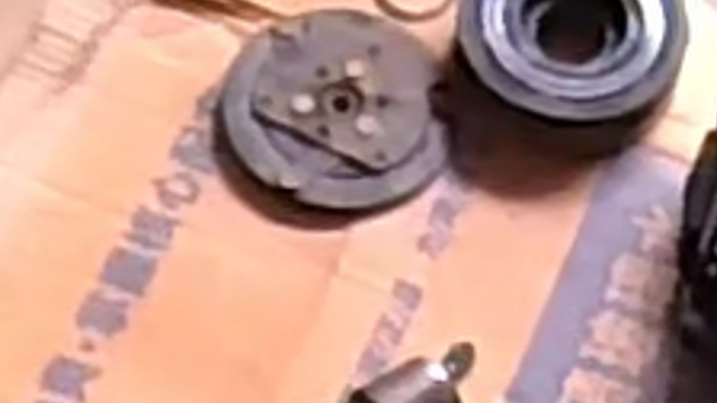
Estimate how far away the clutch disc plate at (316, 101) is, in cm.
89.3
